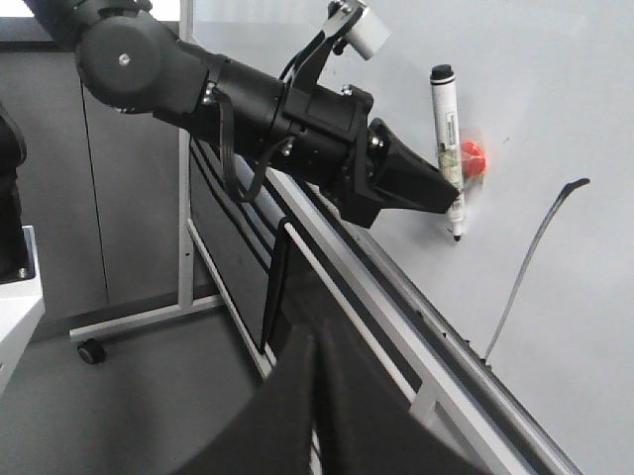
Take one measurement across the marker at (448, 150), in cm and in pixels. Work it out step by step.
True size ≈ 13.0 cm
Endpoints: (441, 65), (457, 241)
Apparent size = √((457 - 441)² + (241 - 65)²) = 177 px
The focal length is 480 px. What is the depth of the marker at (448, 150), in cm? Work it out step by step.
Distance from the camera = focal length × true size / apparent size = 480 × 13.0 / 177 = 35.3 cm
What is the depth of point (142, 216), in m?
1.097
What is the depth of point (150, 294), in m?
1.257
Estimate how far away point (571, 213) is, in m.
0.290
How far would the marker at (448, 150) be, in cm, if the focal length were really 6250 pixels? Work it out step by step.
Distance from the camera = focal length × true size / apparent size = 6250 × 13.0 / 177 = 459.0 cm
